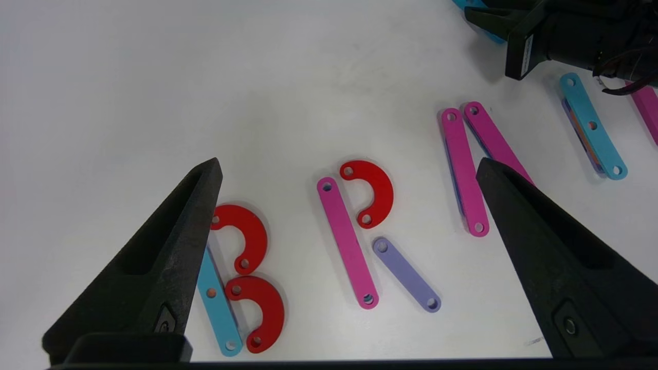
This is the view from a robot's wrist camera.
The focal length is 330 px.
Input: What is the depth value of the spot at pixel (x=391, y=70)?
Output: 349 mm.
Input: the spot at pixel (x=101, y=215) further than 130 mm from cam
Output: Yes.
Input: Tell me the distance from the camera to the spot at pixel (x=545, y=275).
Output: 86 mm.
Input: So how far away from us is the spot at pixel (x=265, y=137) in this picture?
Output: 336 mm.
